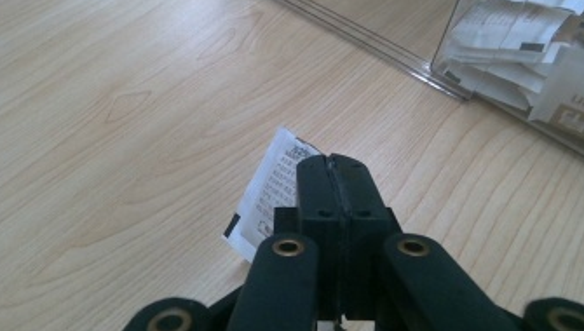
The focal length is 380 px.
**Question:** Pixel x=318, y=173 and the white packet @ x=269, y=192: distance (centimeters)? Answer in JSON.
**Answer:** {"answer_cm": 4.2}

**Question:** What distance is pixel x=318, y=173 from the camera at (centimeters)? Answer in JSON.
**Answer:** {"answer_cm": 10.2}

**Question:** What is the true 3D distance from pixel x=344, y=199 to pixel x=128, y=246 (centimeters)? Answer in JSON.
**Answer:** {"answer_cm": 12.9}

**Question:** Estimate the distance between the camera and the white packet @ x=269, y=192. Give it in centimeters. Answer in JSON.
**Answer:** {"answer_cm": 14.0}

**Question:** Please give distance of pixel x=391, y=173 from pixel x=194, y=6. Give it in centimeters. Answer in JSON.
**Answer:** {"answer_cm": 18.4}

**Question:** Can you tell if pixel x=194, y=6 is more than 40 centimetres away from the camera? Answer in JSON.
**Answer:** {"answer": false}

